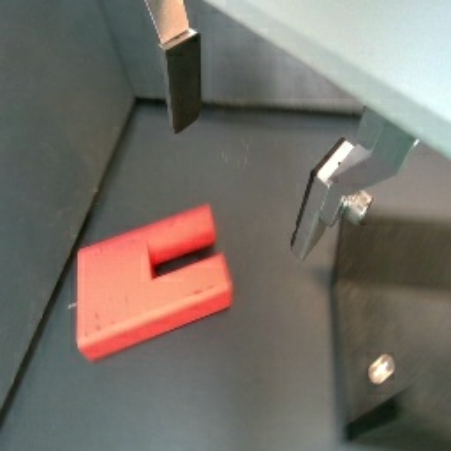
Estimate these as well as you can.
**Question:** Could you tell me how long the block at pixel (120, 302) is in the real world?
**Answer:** 99 mm.

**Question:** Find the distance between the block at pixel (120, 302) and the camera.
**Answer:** 182 mm.

